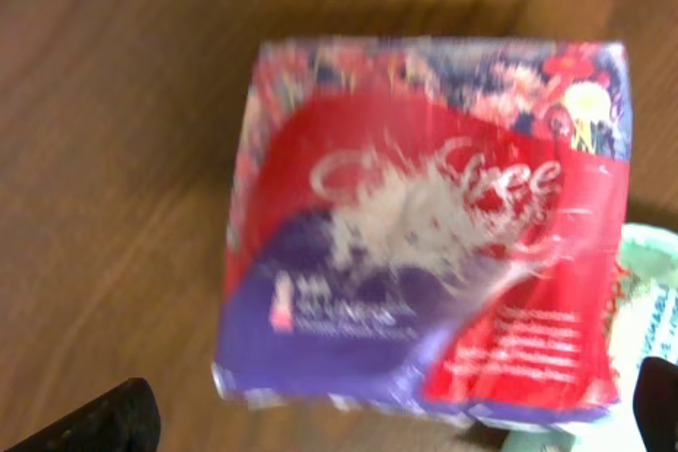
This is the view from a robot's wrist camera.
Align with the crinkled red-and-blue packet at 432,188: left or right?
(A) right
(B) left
A
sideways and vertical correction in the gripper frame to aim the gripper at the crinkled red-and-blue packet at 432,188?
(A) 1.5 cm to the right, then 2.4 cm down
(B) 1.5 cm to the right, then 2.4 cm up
B
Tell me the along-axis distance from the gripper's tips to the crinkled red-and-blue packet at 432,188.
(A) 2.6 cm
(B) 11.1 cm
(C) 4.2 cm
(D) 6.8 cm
D
